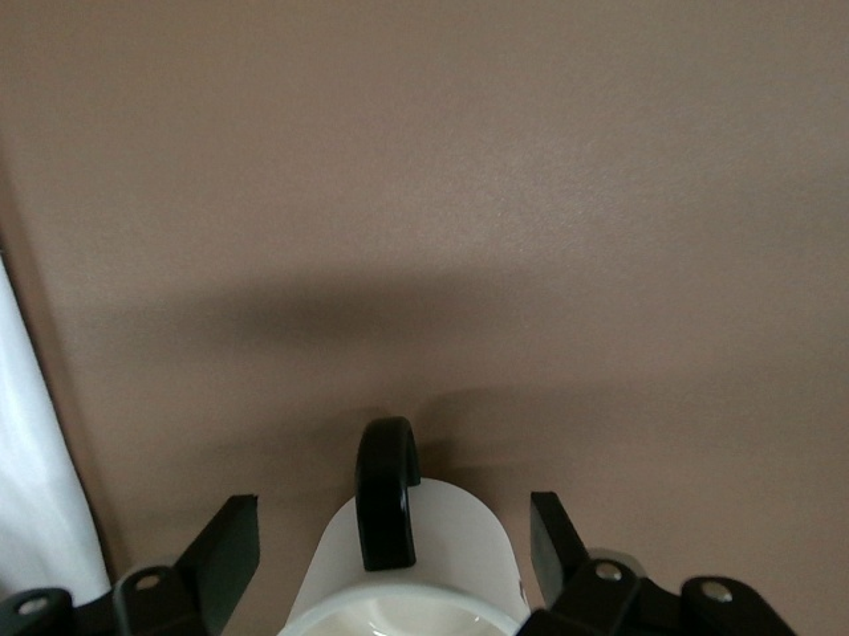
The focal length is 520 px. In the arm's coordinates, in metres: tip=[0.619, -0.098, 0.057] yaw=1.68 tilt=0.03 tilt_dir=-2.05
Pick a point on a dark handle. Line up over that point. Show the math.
Dark handle: pixel (388, 457)
Spot straight below the gripper: (393, 506)
Offset right in the picture ≈ -0.002 m
Offset up in the picture ≈ 0.014 m
Picture right, in the arm's axes = (cos(yaw), sin(yaw)) = (cos(1.68), sin(1.68)) = (-0.109, 0.994)
Picture up, in the arm's axes = (-sin(yaw), cos(yaw)) = (-0.994, -0.109)
Move = offset right × picture right + offset up × picture up = -0.002 × (-0.109, 0.994) + 0.014 × (-0.994, -0.109) = (-0.014, -0.004) m
Goal = tip + move = (0.619, -0.098) + (-0.014, -0.004) = (0.605, -0.102) m
Length of the move = √((-0.014)² + (-0.004)²) = 0.015 m
Lined up before moving (within 0.02 m)? 0.015 < 0.02, so yes
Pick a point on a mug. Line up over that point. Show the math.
Mug: pixel (414, 557)
Spot straight below the gripper: (393, 506)
Offset right in the picture ≈ 0.007 m
Offset up in the picture ≈ -0.014 m
Picture right, in the arm's axes = (cos(yaw), sin(yaw)) = (cos(1.68), sin(1.68)) = (-0.109, 0.994)
Picture up, in the arm's axes = (-sin(yaw), cos(yaw)) = (-0.994, -0.109)
Move = offset right × picture right + offset up × picture up = 0.007 × (-0.109, 0.994) + (-0.014) × (-0.994, -0.109) = (0.013, 0.008) m
Goal = tip + move = (0.619, -0.098) + (0.013, 0.008) = (0.632, -0.090) m
Length of the move = √(0.013² + 0.008²) = 0.015 m
Lined up before moving (within 0.02 m)? 0.015 < 0.02, so yes
